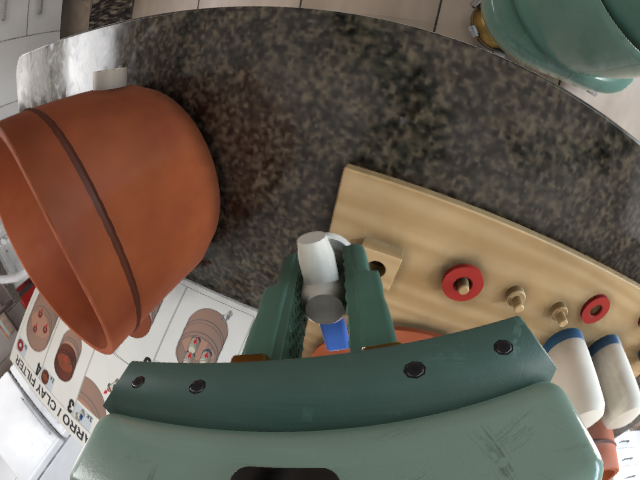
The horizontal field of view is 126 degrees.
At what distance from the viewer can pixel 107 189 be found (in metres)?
0.14

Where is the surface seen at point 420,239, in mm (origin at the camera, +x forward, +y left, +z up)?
(211, -76, 0)

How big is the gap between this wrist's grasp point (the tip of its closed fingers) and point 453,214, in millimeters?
106

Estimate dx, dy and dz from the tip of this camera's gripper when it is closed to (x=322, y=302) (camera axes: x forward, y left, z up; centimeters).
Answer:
(-3.6, 0.2, -1.2)

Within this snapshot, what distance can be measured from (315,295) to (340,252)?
0.132 ft

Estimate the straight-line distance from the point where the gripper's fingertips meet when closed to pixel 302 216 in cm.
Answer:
10.3

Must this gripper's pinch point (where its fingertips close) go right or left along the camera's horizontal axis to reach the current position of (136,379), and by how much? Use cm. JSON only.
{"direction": "left", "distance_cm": 5.4}

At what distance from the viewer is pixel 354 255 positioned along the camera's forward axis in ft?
0.44

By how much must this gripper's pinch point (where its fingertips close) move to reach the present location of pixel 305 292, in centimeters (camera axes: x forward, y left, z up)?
(-3.4, 0.9, -0.8)

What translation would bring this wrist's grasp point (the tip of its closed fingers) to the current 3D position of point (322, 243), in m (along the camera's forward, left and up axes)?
(-0.038, 0.002, 0.012)

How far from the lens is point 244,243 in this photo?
28.6 centimetres

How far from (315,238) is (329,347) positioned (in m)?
0.06

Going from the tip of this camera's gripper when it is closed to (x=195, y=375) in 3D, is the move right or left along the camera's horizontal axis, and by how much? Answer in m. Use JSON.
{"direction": "left", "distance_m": 0.035}

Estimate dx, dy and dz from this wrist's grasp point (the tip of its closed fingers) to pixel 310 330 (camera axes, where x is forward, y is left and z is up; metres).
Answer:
(0.154, 0.014, -0.085)

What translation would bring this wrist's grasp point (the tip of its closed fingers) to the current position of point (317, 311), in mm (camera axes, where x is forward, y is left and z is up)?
(-34, 4, -16)

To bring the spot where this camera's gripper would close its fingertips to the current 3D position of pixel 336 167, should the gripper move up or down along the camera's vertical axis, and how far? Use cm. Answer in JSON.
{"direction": "up", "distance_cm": 6.9}

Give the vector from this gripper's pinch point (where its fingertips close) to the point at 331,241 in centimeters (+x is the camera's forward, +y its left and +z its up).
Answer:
(-0.3, -0.3, 1.3)

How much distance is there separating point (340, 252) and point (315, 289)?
3.9 cm

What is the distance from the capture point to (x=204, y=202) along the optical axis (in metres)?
0.22

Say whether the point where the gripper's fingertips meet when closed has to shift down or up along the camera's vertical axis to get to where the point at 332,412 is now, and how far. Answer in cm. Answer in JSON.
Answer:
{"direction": "down", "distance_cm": 1.9}
